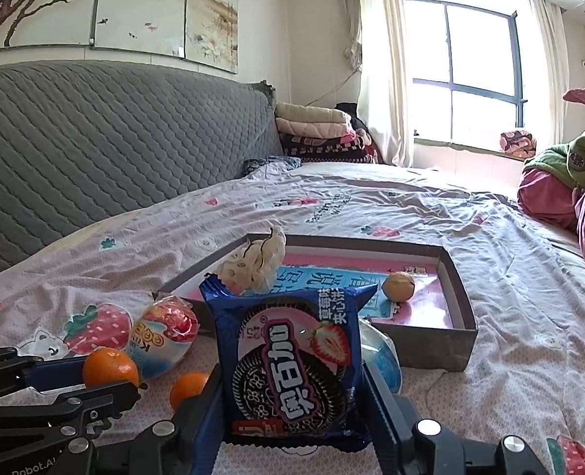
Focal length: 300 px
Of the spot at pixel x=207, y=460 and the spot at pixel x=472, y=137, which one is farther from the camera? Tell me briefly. The spot at pixel x=472, y=137, it's more distant.
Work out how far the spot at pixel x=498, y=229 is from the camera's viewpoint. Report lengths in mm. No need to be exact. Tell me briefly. That's 561 millimetres.
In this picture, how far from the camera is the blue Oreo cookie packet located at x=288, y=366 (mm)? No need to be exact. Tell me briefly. 96 millimetres.
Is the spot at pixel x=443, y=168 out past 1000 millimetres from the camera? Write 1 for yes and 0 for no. 1
